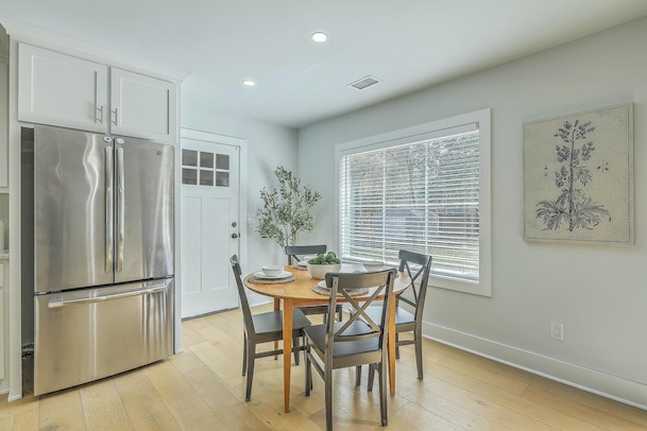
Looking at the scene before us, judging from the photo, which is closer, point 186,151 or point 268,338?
point 268,338

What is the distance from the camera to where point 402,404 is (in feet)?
7.06

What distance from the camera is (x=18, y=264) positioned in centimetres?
219

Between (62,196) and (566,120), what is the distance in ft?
11.7

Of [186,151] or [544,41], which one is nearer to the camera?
[544,41]

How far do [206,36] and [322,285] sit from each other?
6.34ft

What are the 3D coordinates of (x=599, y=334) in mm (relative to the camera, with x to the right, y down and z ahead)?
(1886, 815, 2291)

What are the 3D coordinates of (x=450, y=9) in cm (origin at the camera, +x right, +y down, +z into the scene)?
(78, -127, 202)

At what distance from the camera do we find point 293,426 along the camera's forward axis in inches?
76.3

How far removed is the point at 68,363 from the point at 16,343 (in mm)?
341

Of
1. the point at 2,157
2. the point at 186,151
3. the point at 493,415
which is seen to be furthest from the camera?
the point at 186,151

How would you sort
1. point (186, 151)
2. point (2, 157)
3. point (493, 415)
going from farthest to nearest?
point (186, 151), point (2, 157), point (493, 415)

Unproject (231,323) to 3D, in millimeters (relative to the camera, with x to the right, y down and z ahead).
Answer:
(-1023, 1191, 3676)

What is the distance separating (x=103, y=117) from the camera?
2.49 metres

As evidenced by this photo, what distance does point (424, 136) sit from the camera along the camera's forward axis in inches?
129

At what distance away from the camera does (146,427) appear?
193 centimetres

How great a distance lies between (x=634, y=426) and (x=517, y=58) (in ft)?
8.44

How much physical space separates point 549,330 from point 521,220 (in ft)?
2.78

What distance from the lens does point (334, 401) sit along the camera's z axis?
219cm

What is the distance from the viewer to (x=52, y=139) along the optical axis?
2.21m

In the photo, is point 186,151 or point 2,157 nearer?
point 2,157

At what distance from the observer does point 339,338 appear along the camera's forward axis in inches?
75.4

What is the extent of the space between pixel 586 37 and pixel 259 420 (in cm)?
333
